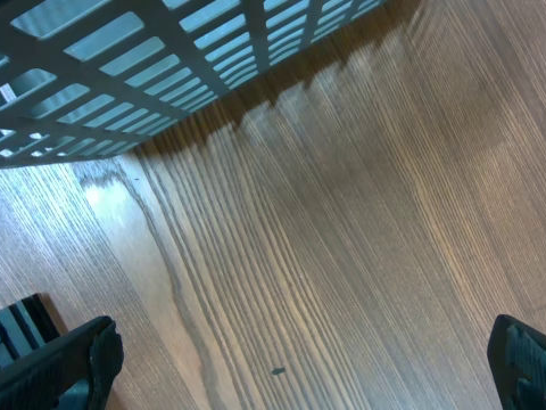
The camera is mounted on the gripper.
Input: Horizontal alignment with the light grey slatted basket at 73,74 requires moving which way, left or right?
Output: Looks like left.
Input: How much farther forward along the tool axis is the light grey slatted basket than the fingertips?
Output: 7 cm ahead.
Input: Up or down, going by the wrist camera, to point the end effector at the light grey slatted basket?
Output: The answer is up.
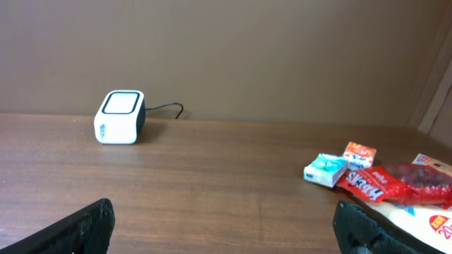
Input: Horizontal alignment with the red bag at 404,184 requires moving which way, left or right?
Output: Looks like right.
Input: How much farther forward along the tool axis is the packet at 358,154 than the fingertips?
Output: 32 cm ahead.
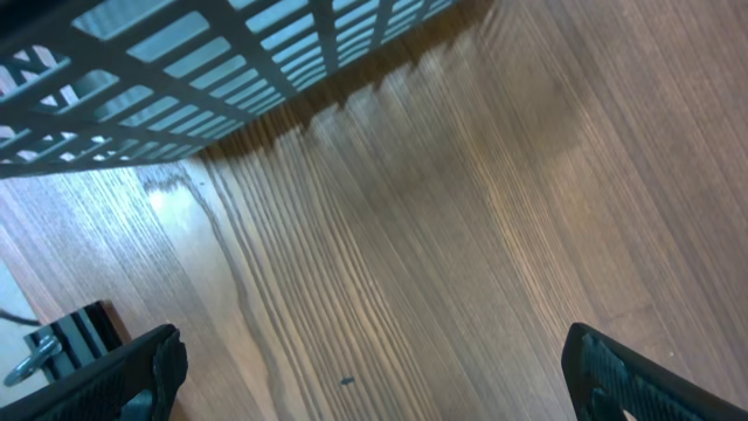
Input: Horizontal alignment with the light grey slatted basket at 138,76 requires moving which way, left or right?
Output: Looks like left.
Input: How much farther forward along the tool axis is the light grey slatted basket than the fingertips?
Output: 7 cm ahead.
